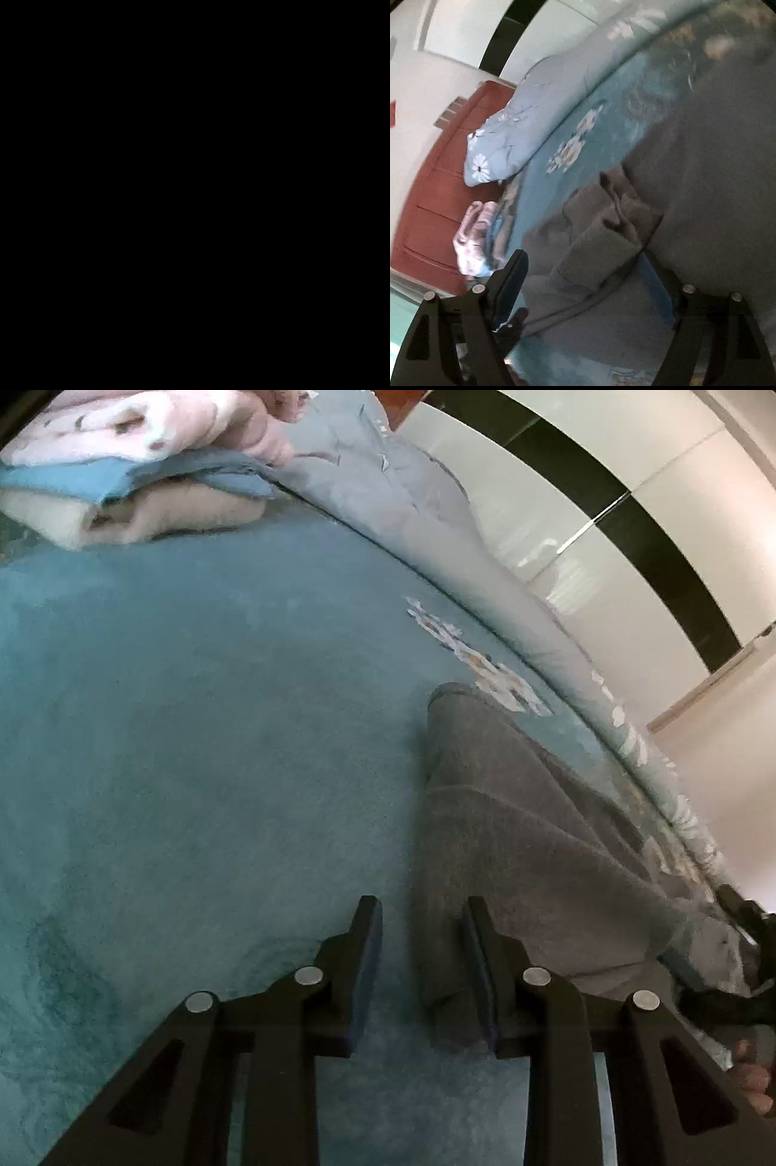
The grey garment near (530, 844) sits 15.2 centimeters from the camera.
The teal bedcover near (172, 778) appears at a camera distance of 11.0 centimeters.
Seen from the camera, pixel (583, 574) lies at a depth of 139.9 centimeters.
In camera coordinates, pixel (302, 529) has a depth of 36.1 centimeters.
Relative to the camera, pixel (342, 1040) sits at a depth of 6.2 centimeters.
Of pixel (382, 564) and pixel (682, 654), nearest the camera position is pixel (382, 564).
Ranking pixel (628, 624) and pixel (697, 707) by depth, the farther comes out as pixel (697, 707).
